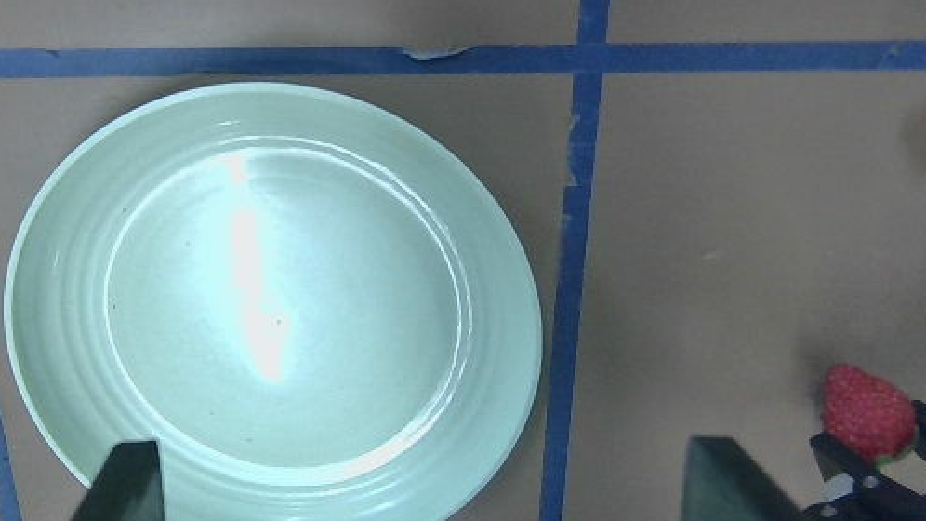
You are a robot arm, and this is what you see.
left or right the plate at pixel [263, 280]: Left.
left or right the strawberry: Right.
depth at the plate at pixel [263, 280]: 329 mm.
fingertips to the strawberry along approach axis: 140 mm.
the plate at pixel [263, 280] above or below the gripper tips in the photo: Above.
